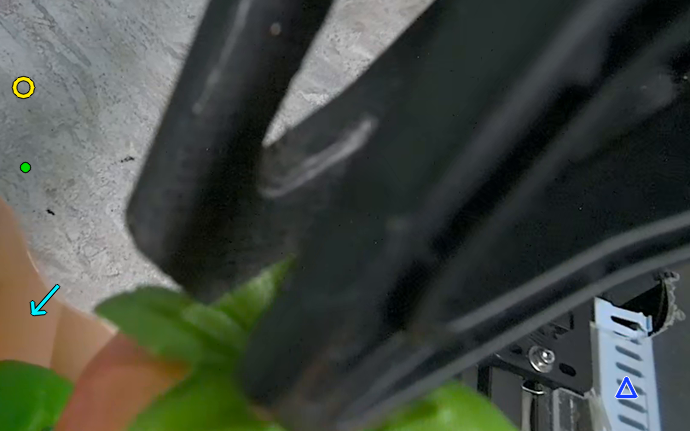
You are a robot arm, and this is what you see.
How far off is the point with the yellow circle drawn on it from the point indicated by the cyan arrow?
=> 7.1 inches
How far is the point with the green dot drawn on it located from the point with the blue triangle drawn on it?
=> 15.6 inches
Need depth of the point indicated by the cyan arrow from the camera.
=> 9.4 inches
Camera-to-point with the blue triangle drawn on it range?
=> 15.7 inches
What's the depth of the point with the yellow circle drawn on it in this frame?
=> 13.8 inches
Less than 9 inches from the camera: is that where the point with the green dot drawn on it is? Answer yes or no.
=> no
